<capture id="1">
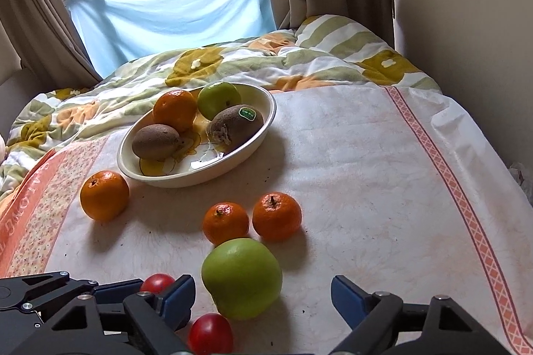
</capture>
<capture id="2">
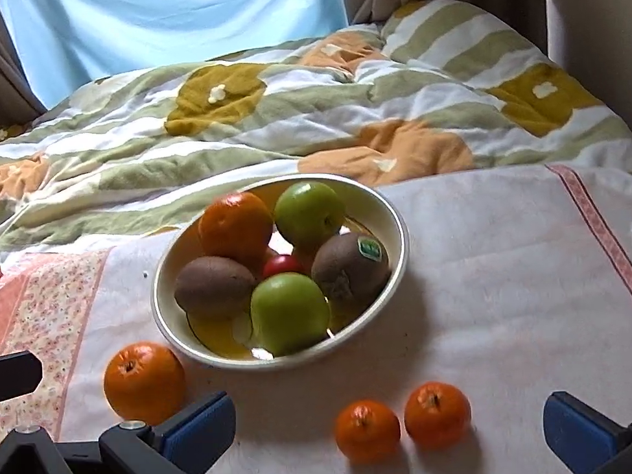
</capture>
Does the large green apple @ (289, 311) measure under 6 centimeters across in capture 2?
yes

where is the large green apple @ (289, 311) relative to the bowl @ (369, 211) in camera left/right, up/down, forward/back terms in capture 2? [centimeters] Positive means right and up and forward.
-4.6, -7.6, -10.1

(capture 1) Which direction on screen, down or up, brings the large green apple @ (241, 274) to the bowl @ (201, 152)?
up

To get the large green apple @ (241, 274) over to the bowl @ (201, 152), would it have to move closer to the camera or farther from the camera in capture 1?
farther

